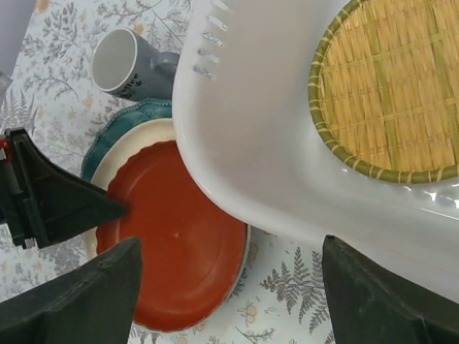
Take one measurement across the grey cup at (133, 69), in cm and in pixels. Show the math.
Real span: about 6.3 cm
Opposite edges: (127, 98), (140, 36)
Span in pixels = sqrt((140 - 127)^2 + (98 - 36)^2) = 63 px
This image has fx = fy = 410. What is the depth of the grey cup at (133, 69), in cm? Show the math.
Depth = focal length * real span / span in pixels = 410 * 6.3 / 63 = 41.0 cm
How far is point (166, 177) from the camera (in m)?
0.396
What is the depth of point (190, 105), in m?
0.275
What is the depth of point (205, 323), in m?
0.421
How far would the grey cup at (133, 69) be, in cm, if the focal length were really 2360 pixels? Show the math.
Depth = focal length * real span / span in pixels = 2360 * 6.3 / 63 = 236.0 cm
